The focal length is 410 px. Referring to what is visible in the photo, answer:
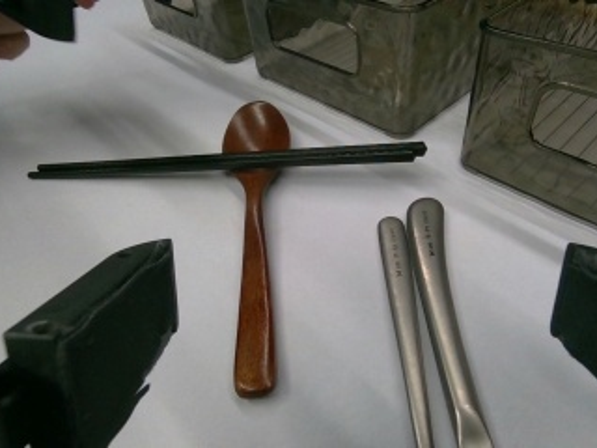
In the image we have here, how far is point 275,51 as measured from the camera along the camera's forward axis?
291mm

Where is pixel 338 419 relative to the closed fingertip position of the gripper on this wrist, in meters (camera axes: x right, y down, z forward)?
(-0.001, 0.062, 0.029)

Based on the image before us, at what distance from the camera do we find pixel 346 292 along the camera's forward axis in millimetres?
177

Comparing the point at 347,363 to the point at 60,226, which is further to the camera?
the point at 60,226

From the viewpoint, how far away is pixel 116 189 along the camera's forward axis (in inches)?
9.87

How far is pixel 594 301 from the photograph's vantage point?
0.072 m

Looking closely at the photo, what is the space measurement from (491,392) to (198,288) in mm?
128

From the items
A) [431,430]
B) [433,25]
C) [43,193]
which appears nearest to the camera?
[431,430]

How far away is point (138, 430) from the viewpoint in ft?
0.489

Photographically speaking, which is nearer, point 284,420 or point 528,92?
point 284,420

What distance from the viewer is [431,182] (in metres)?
0.216

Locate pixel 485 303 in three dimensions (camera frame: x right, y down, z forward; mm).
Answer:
(77, 33, 162)

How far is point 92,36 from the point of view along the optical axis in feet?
1.443

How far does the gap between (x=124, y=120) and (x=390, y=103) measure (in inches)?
7.78

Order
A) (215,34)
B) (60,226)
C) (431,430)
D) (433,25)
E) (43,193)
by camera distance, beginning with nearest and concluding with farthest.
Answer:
1. (431,430)
2. (433,25)
3. (60,226)
4. (43,193)
5. (215,34)

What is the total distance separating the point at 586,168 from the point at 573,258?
0.121m

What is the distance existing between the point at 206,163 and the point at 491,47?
0.510 ft

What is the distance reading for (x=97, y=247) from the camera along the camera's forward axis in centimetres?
21.8

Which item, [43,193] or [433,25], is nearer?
[433,25]

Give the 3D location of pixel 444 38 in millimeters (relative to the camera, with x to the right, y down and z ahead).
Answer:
(81, -103, 219)

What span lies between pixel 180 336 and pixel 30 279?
0.305ft

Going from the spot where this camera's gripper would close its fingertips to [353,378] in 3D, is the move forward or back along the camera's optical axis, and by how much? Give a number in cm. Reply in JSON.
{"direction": "forward", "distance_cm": 3.8}

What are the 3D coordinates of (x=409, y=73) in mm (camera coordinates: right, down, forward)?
(61, -82, 217)

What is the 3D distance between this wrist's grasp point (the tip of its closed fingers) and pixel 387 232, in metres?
0.087

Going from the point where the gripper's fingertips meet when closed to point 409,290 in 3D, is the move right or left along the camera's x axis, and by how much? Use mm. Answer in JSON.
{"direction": "right", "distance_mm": 32}

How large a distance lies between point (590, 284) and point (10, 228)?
10.81 inches

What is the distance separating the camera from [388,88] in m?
0.228
